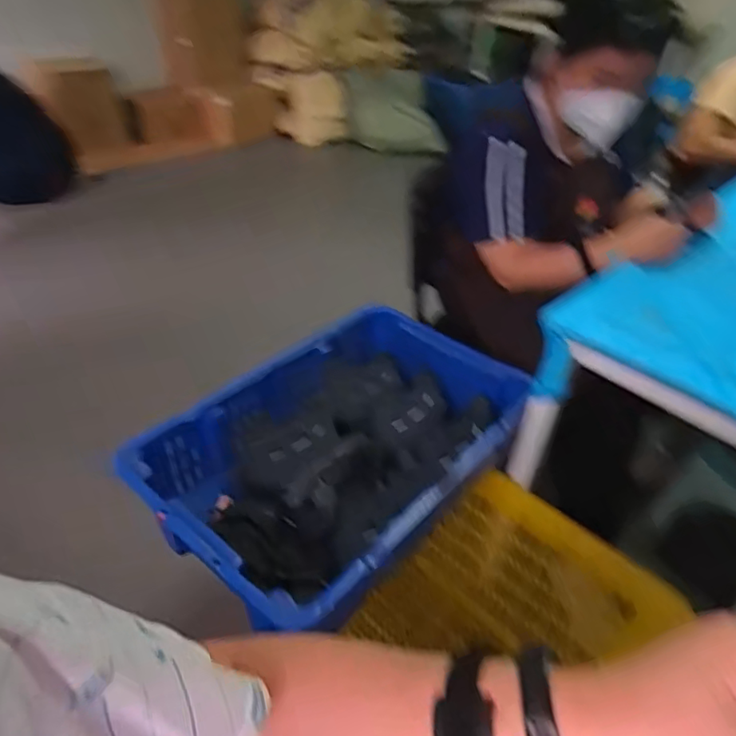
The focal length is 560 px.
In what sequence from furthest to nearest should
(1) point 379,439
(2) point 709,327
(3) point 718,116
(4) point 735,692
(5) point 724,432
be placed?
(3) point 718,116 > (1) point 379,439 > (2) point 709,327 > (5) point 724,432 > (4) point 735,692

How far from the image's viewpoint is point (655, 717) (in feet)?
0.863

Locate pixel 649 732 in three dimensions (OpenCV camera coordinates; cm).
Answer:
(13.1, 17.0, 26.2)

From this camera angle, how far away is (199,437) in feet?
3.384

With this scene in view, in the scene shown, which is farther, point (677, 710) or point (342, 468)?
point (342, 468)

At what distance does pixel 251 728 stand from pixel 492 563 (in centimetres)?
97.1

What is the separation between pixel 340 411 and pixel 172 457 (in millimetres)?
321

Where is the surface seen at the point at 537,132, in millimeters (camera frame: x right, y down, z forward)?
(354, -490, 1174)

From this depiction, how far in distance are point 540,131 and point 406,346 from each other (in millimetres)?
521

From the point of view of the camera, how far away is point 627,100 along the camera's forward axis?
1.057 m

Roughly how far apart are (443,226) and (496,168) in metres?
0.208

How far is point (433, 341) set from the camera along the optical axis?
3.939 ft

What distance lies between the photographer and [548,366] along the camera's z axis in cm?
93.2

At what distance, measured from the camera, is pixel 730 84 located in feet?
5.869

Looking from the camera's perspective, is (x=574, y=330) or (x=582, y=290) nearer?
(x=574, y=330)

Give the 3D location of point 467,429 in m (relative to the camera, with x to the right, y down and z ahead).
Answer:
(0.196, 0.121, 1.112)

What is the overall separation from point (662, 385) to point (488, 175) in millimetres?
594

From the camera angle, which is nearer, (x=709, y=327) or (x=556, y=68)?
(x=709, y=327)

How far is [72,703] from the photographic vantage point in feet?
0.774

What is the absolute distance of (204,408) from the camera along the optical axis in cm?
101.8

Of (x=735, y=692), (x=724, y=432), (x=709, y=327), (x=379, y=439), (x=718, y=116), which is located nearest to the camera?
(x=735, y=692)

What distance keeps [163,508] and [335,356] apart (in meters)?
0.484

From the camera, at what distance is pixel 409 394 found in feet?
3.818
